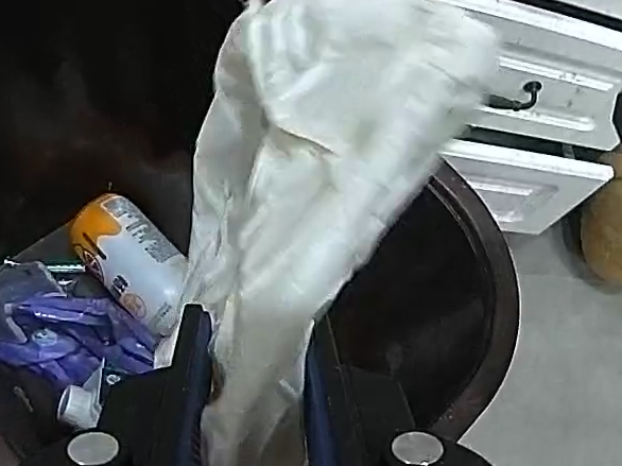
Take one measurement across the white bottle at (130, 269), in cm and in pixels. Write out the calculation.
Actual span ~ 6.0 cm
Edge pixels: (107, 289), (167, 238)
Span in the image = sqrt((167 - 107)**2 + (289 - 238)**2) = 79 px
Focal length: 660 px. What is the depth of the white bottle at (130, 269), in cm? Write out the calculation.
Depth = focal length * actual span / span in the image = 660 * 6.0 / 79 = 50.1 cm
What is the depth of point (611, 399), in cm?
79.4
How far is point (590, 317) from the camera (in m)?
0.856
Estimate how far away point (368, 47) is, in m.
0.112
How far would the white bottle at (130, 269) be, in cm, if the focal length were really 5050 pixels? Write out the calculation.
Depth = focal length * actual span / span in the image = 5050 * 6.0 / 79 = 383.5 cm
